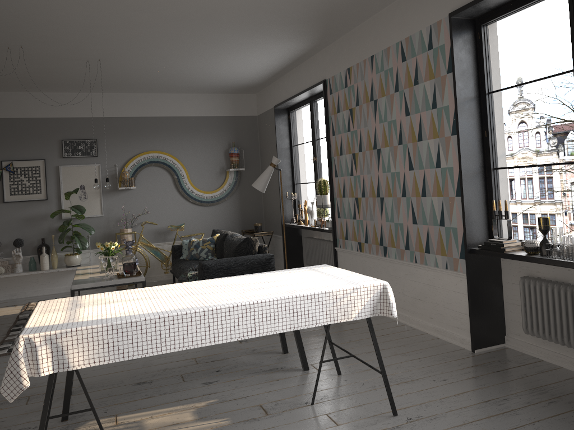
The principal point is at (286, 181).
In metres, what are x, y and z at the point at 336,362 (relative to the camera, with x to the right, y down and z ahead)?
(0.35, 1.28, 3.51)

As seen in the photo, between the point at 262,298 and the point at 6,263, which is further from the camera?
the point at 6,263

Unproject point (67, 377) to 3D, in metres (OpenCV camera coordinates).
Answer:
(-1.37, 1.23, 3.09)

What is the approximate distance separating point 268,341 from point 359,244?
5.27 ft

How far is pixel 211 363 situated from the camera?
12.9 ft

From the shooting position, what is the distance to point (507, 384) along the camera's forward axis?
10.5ft

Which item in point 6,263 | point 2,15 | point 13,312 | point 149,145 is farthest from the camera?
point 149,145

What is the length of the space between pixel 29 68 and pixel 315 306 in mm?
5144

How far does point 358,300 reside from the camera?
274 cm

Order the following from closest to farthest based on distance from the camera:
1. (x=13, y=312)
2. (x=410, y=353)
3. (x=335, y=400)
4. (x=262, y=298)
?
(x=262, y=298)
(x=335, y=400)
(x=410, y=353)
(x=13, y=312)

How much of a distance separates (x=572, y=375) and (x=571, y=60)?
1589 inches

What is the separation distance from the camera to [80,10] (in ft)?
14.1

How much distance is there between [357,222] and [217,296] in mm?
2981

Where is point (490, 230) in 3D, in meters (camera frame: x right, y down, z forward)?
(1.59, 0.39, 3.88)

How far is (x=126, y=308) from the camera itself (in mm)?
2558

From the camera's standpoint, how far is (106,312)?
251 centimetres

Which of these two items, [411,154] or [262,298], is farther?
[411,154]

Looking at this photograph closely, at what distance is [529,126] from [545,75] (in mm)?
4230

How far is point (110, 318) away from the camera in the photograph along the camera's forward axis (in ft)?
7.76

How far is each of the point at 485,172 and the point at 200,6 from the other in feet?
9.17

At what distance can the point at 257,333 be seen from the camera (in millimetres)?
2527

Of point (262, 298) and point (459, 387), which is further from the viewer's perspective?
point (459, 387)

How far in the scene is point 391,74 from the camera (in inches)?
184
